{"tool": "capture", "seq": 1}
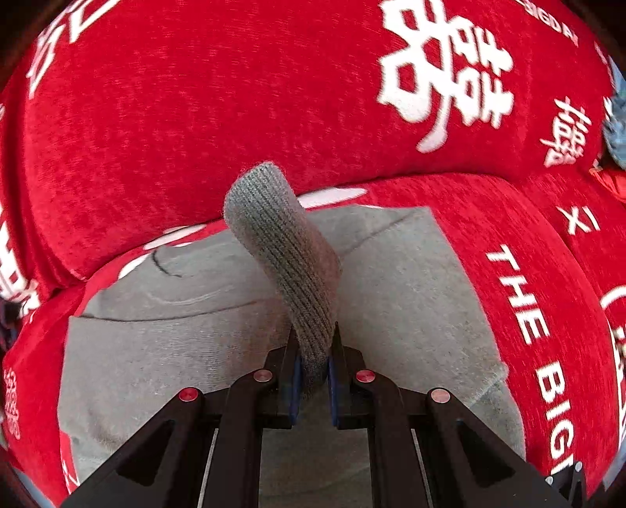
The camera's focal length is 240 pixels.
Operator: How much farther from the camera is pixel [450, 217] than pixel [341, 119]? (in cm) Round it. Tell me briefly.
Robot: The front-to-back separation from pixel [341, 119] back to pixel [450, 217] is 4cm.
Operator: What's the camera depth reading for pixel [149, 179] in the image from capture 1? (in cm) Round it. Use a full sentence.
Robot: In camera coordinates, pixel [149, 179] in the image from capture 1 has a depth of 18cm.
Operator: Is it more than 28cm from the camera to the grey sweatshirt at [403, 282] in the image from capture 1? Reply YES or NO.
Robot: NO
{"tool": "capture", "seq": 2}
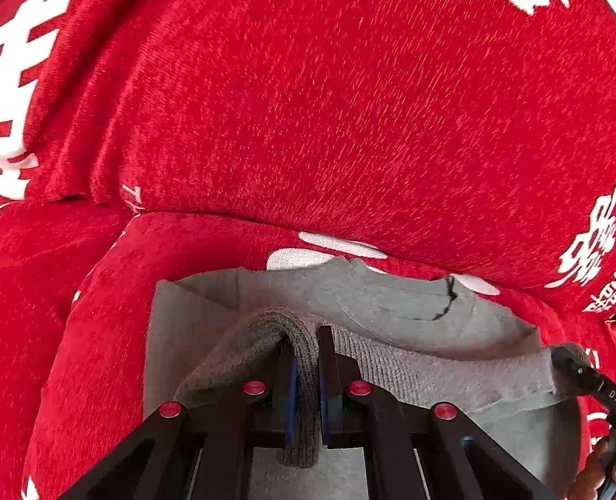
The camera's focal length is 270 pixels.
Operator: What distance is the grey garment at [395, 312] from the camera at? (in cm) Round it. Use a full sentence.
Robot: Measured from the camera, the grey garment at [395, 312] is 23cm away.
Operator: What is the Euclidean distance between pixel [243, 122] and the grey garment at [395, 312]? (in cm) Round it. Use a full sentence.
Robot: Going straight from pixel [243, 122] to the grey garment at [395, 312] covers 20cm.
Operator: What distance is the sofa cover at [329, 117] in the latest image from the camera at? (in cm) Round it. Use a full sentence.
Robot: Measured from the camera, the sofa cover at [329, 117] in the latest image is 17cm away.
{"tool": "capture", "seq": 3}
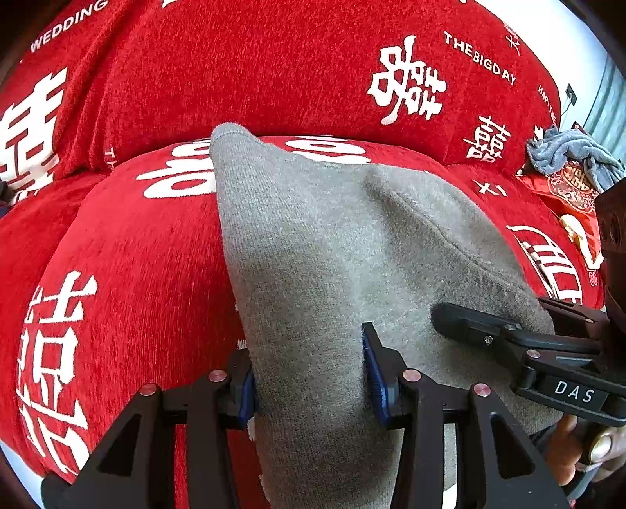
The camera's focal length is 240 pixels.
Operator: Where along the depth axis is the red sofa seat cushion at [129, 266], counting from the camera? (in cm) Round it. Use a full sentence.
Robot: In this image, the depth of the red sofa seat cushion at [129, 266] is roughly 16cm.
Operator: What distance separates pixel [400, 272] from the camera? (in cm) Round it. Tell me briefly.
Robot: In this image, the depth of pixel [400, 272] is roughly 14cm.
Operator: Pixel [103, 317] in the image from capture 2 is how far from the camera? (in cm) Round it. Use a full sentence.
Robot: Measured from the camera, pixel [103, 317] in the image from capture 2 is 17cm away.
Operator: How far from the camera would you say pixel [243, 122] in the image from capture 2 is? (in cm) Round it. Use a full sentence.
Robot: Judging by eye, pixel [243, 122] in the image from capture 2 is 17cm from the camera.
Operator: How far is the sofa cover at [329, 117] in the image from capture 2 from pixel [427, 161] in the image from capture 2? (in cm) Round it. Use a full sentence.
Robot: The distance from the sofa cover at [329, 117] in the image from capture 2 to pixel [427, 161] in the image from capture 2 is 8cm.
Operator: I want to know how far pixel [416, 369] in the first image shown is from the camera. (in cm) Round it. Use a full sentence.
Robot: Pixel [416, 369] in the first image shown has a depth from the camera of 12cm.
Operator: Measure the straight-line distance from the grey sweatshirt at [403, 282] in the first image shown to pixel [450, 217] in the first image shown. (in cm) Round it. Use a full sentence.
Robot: The grey sweatshirt at [403, 282] in the first image shown and pixel [450, 217] in the first image shown sit about 11cm from each other.
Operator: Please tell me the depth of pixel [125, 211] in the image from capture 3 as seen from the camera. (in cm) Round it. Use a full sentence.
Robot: Pixel [125, 211] in the image from capture 3 has a depth from the camera of 21cm.
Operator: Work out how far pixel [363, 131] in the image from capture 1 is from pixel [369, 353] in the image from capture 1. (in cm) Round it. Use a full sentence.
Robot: The actual distance between pixel [363, 131] in the image from capture 1 and pixel [369, 353] in the image from capture 1 is close to 18cm.
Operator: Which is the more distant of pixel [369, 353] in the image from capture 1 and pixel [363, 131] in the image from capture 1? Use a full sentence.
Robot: Of pixel [369, 353] in the image from capture 1 and pixel [363, 131] in the image from capture 1, the one with the larger depth is pixel [363, 131] in the image from capture 1.
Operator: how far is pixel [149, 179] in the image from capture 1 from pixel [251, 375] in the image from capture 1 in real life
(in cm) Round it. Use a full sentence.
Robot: Pixel [149, 179] in the image from capture 1 lies at a distance from pixel [251, 375] in the image from capture 1 of about 20cm.
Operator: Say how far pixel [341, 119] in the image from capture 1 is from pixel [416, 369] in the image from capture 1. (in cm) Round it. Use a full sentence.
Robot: Pixel [341, 119] in the image from capture 1 and pixel [416, 369] in the image from capture 1 sit about 19cm from each other.
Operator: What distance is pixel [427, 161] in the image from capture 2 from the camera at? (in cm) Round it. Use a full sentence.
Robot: Pixel [427, 161] in the image from capture 2 appears at a camera distance of 18cm.
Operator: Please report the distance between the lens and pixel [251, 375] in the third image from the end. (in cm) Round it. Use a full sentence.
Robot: From the lens, pixel [251, 375] in the third image from the end is about 8cm away.
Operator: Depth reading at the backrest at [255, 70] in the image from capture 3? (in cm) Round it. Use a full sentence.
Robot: The camera sees the backrest at [255, 70] in the image from capture 3 at a depth of 28cm.
